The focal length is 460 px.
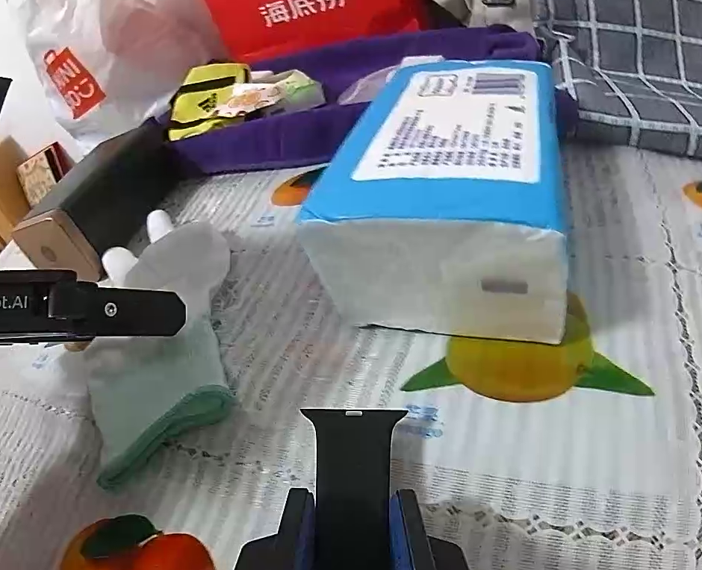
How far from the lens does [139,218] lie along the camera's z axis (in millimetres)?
332

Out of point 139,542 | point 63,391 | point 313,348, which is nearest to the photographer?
point 139,542

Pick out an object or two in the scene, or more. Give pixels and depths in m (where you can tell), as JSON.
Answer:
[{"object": "checked cushion", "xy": [663, 6]}, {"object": "black watch strap", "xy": [352, 467], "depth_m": 0.124}]

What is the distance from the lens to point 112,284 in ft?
0.939

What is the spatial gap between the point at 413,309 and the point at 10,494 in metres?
0.226

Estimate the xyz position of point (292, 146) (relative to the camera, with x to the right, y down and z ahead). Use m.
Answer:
(-0.040, -0.098, 0.310)

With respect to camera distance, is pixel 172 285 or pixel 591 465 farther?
pixel 172 285

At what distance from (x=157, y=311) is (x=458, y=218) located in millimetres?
120

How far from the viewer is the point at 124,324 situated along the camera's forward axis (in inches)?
6.32

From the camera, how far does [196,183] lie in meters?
0.357

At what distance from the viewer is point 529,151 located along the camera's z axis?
5.90 inches

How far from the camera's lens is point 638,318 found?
0.153m

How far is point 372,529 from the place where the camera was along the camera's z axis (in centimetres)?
10.8

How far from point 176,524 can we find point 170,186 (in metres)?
0.291

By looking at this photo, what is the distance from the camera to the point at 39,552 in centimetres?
14.7

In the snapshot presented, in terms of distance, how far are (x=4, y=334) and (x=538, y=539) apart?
0.578ft

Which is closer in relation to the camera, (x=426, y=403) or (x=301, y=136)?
(x=426, y=403)

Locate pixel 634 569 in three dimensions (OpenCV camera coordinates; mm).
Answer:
(81, 74, 92)
